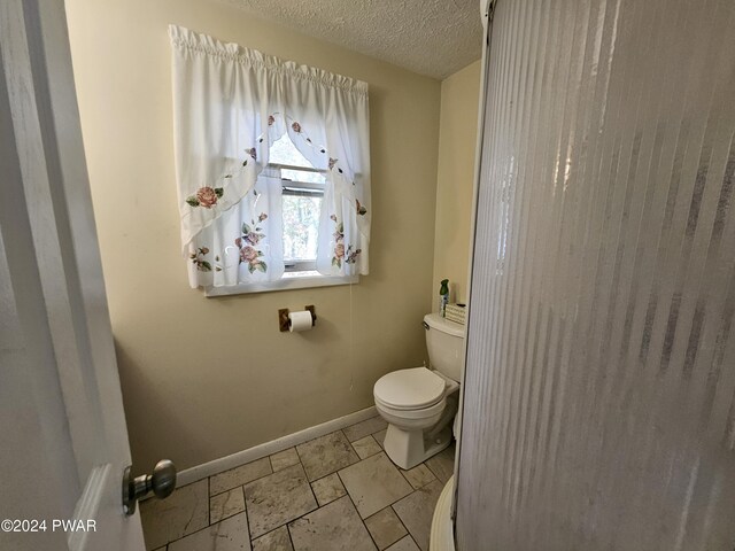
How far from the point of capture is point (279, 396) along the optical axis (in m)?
1.59

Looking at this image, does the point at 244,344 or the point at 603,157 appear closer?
the point at 603,157

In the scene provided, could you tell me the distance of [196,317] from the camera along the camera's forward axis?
1341 mm

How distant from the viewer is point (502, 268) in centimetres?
62

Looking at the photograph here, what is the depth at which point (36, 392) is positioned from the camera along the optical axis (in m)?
0.25

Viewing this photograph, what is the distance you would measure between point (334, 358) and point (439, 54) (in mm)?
1841

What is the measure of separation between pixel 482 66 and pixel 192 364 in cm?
165

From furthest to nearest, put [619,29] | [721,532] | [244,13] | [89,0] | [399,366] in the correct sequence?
[399,366] → [244,13] → [89,0] → [619,29] → [721,532]

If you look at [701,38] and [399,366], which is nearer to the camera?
[701,38]

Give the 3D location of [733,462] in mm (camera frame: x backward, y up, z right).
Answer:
(-312, -208, 408)

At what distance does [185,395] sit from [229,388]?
191 mm

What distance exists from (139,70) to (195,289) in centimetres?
92

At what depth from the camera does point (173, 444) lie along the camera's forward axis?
4.45 ft

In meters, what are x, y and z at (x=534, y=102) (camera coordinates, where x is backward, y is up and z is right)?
(-0.53, 0.33, 0.32)

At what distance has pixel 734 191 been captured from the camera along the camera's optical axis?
0.30 m

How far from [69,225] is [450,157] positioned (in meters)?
1.83

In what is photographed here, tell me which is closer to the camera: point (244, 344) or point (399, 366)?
point (244, 344)

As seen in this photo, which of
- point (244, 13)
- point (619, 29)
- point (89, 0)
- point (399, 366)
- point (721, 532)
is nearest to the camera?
point (721, 532)

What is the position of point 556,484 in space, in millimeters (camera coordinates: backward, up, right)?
(-488, -367, 331)

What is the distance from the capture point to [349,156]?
150cm

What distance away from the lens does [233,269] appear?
1.31 meters

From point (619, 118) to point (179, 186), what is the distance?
4.58 feet

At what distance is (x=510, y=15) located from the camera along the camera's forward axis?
0.60 meters
